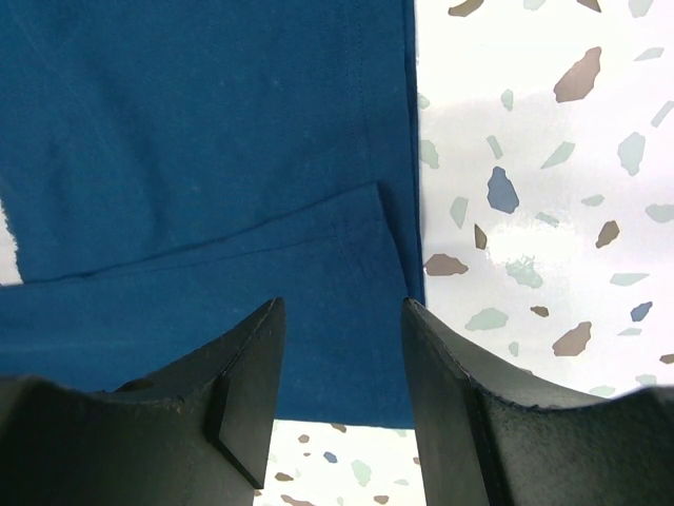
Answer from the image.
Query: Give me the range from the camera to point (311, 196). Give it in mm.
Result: It's about 207 mm away.
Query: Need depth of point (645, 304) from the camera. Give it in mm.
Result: Maybe 187 mm.
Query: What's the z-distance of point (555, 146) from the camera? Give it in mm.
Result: 175 mm from the camera.
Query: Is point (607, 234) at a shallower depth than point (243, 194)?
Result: Yep
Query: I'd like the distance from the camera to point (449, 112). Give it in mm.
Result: I'd say 181 mm.
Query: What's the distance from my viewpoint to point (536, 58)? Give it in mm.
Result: Around 166 mm.
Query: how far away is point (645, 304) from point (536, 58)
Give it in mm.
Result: Approximately 119 mm.
